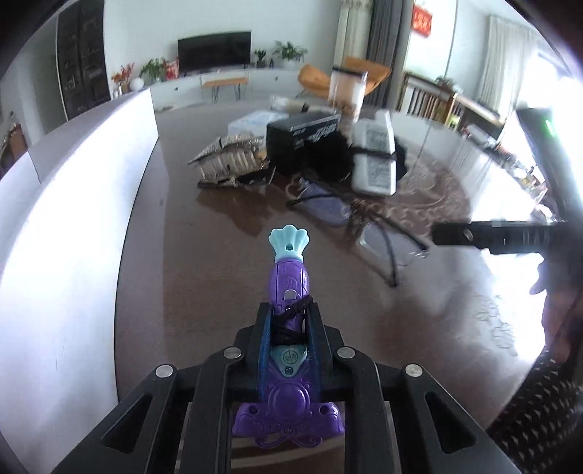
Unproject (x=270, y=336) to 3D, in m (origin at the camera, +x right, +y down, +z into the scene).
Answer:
(-0.007, 0.038, 0.099)

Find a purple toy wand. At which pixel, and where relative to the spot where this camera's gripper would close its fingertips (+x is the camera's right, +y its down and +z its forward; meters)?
(289, 284), offset (0.002, -0.018, -0.010)

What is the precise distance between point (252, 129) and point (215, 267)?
20.0 centimetres

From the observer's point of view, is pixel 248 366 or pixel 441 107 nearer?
pixel 248 366

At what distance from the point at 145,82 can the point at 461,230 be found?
10.694 feet

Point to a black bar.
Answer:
(492, 237)

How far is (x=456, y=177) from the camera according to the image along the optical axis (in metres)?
0.314

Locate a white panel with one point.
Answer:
(73, 219)

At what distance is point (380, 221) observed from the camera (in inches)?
8.29

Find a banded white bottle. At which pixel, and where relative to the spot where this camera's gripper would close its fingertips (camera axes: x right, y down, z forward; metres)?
(375,160), offset (0.098, -0.135, 0.086)

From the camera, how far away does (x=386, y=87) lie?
6.259 feet

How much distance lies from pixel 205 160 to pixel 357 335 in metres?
0.210

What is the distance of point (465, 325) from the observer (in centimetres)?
14.1

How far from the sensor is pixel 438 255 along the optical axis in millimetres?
188

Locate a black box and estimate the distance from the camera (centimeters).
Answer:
(302, 139), 22.3 centimeters

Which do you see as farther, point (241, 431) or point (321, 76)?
point (321, 76)

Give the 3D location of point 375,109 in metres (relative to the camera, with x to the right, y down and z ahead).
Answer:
(0.269, -0.431, 0.539)

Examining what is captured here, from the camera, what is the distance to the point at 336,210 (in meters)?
0.215

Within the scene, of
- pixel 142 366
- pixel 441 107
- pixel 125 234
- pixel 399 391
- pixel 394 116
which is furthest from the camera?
pixel 441 107

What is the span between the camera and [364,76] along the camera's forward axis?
0.375 m

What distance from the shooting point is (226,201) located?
0.703ft

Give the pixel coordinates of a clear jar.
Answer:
[346,91]

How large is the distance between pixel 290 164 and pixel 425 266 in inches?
6.82
